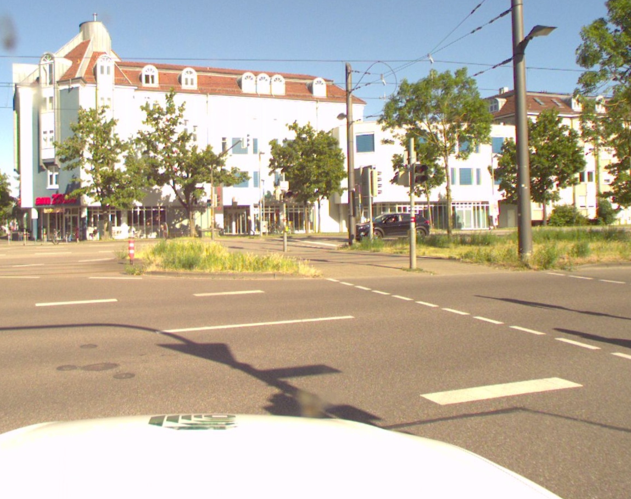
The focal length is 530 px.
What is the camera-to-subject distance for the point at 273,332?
23.0ft

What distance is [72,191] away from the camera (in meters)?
42.1

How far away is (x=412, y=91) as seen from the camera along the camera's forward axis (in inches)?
1032

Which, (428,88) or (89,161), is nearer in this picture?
(428,88)

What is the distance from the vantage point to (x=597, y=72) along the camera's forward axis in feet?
61.6

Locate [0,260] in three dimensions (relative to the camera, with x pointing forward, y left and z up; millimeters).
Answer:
(18915, 12471, -514)

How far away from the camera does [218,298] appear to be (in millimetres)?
9869

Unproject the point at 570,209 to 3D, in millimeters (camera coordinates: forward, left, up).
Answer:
(66672, -26367, 4600)

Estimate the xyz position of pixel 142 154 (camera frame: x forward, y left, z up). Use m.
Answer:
(45.08, 15.57, 8.38)

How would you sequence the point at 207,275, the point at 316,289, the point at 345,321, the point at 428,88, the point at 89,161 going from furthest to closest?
the point at 89,161, the point at 428,88, the point at 207,275, the point at 316,289, the point at 345,321

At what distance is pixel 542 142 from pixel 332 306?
4298 centimetres

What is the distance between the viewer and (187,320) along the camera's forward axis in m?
7.68

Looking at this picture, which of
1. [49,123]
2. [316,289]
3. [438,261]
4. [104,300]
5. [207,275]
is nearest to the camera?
[104,300]

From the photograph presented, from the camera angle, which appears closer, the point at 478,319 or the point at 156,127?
the point at 478,319

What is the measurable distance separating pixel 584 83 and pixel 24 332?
17386mm

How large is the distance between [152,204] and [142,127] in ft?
23.7

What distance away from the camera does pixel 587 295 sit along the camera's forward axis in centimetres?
1123

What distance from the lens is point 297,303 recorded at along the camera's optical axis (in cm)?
940

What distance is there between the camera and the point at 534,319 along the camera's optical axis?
8.70m

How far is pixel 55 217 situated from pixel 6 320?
4666 cm

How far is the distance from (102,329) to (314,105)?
52.1 m

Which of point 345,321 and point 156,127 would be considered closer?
point 345,321

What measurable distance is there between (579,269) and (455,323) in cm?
896
